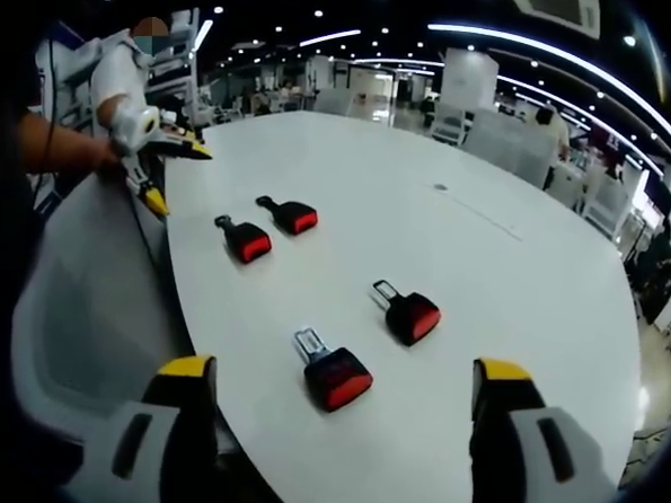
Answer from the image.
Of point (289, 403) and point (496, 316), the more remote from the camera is point (496, 316).
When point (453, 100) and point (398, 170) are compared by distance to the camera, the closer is point (398, 170).
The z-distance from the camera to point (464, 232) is 16.0 inches.
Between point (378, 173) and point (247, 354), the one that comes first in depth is point (247, 354).
